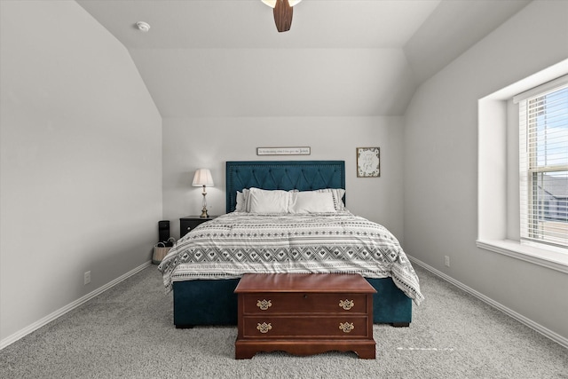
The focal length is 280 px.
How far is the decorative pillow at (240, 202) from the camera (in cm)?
412.5
